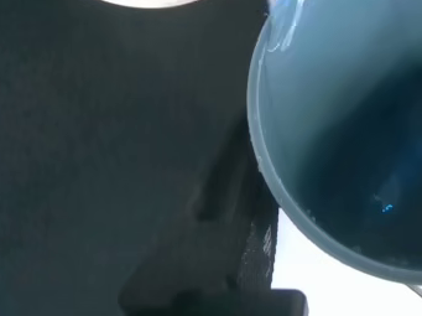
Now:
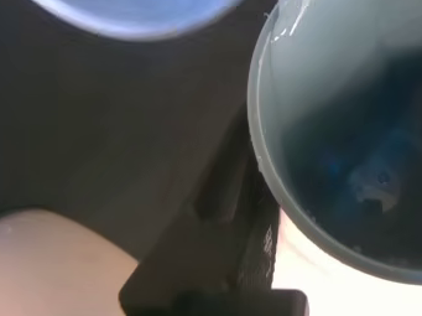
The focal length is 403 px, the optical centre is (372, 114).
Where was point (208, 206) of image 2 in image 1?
on the gripper
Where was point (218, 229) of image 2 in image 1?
on the gripper
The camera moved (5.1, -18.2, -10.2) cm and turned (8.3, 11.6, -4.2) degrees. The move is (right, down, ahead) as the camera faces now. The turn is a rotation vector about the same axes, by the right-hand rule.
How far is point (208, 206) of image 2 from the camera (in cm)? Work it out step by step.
In image 1: it moves with the camera, so can't triangulate
Depth ≈ 8.1 cm
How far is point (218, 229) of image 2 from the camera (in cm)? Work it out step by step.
In image 1: it moves with the camera, so can't triangulate
Depth ≈ 7.5 cm
